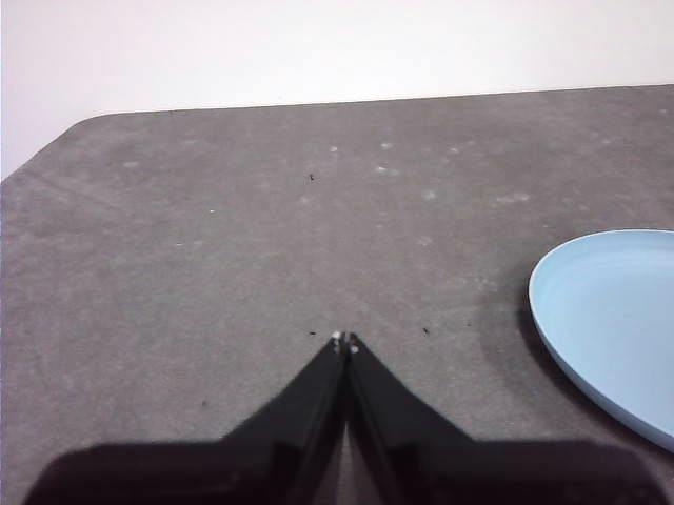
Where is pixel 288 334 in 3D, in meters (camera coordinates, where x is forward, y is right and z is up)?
(0.310, -0.037, -0.053)

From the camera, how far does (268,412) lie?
0.088 meters

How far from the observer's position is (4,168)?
2.459 feet

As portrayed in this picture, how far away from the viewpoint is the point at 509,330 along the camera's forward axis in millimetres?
307

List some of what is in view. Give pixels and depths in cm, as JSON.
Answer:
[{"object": "plate", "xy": [616, 317], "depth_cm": 31.1}]

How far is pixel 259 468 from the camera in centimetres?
5.3

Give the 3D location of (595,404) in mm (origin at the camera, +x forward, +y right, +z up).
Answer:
(258, 134, -81)

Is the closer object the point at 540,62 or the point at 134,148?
the point at 134,148

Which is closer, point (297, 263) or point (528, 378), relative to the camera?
point (528, 378)

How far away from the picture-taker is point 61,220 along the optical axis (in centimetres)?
45.2

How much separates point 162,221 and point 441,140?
34.9 cm

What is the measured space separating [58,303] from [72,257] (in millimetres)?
64

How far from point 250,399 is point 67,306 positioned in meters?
0.167

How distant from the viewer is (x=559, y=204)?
0.449 m

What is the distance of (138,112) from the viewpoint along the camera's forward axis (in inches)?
29.24

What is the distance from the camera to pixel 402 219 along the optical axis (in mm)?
434

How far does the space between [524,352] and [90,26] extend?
722 millimetres

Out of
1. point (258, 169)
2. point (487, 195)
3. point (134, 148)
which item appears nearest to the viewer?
point (487, 195)
